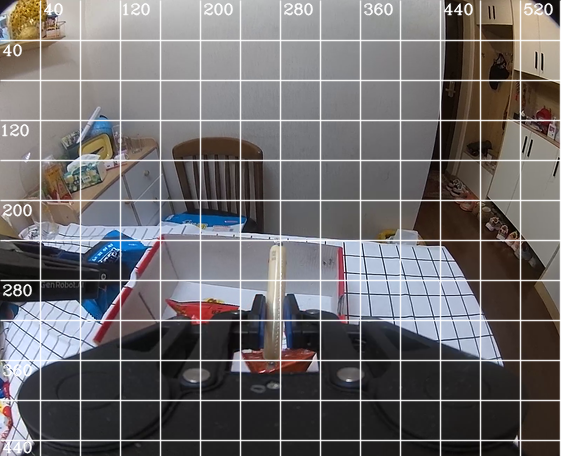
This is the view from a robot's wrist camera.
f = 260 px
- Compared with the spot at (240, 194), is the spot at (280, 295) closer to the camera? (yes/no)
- Yes.
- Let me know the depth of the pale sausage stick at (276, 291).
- 0.133 m.
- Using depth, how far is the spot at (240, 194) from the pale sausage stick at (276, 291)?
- 1.054 m.
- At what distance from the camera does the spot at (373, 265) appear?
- 0.462 m.
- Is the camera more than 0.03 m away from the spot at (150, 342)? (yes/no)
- Yes.
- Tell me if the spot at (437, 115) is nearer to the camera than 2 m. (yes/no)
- Yes.
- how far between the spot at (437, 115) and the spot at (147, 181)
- 1.300 m.
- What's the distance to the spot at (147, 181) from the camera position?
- 1.023 m.
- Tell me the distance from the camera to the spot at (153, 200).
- 1.081 m.
